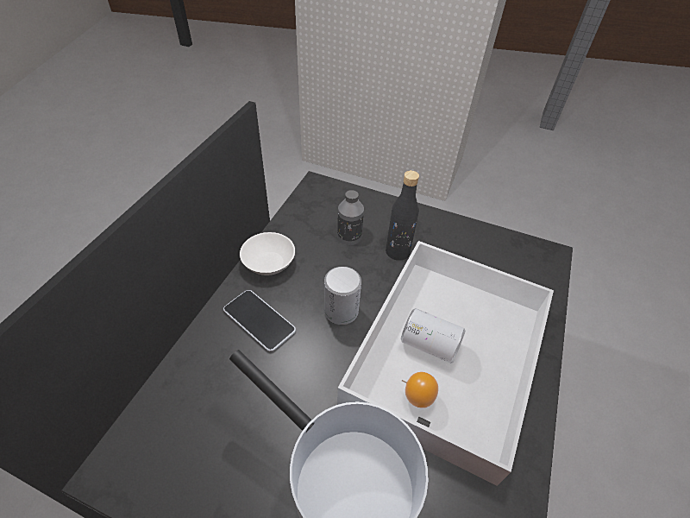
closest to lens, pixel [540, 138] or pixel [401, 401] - Pixel [401, 401]
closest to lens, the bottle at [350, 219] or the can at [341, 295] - The can
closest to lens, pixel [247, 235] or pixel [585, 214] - Pixel [247, 235]
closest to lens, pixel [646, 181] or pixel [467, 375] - Pixel [467, 375]
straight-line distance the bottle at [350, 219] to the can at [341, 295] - 0.8 ft
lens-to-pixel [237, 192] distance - 4.2 ft
